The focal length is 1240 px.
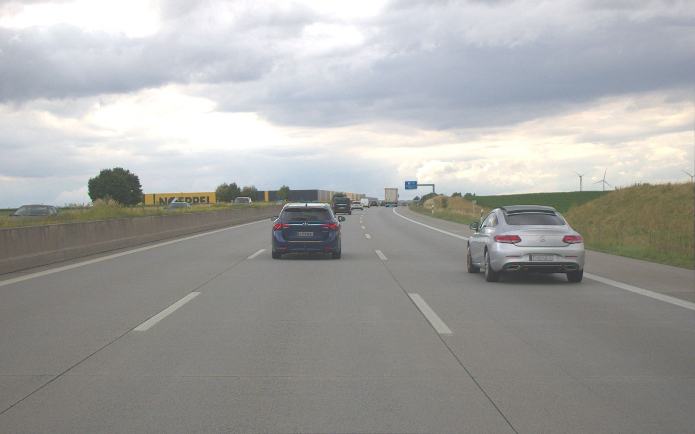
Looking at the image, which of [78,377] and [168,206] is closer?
[78,377]

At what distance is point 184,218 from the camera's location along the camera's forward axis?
5104 cm

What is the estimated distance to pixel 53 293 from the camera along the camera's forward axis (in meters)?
19.6

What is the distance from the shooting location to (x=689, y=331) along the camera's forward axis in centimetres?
1464

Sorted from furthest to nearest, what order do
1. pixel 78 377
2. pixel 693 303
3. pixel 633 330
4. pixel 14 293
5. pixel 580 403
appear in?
pixel 14 293 > pixel 693 303 > pixel 633 330 > pixel 78 377 > pixel 580 403

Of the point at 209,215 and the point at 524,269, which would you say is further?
the point at 209,215

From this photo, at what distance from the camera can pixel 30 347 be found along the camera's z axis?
1273cm

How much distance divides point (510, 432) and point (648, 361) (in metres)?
4.17

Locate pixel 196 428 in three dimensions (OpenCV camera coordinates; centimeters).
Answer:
(-101, 146, 843)

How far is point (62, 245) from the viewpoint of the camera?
2949cm

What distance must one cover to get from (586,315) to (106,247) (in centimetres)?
2026

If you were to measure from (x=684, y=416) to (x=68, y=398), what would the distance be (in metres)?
4.58

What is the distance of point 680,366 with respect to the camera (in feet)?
37.9

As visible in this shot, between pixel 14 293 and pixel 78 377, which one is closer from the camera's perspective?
pixel 78 377

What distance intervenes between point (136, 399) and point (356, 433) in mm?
2088

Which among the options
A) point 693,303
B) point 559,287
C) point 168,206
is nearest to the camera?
point 693,303

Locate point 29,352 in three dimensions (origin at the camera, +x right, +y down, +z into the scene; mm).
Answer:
(-3169, 1389, 12440)

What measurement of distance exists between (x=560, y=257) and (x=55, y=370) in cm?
1162

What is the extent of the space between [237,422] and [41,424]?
134cm

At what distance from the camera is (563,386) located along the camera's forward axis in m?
10.2

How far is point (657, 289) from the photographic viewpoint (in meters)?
21.6

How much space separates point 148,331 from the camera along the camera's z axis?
14.4m

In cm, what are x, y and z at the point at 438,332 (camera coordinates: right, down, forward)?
(109, 138, 1439)
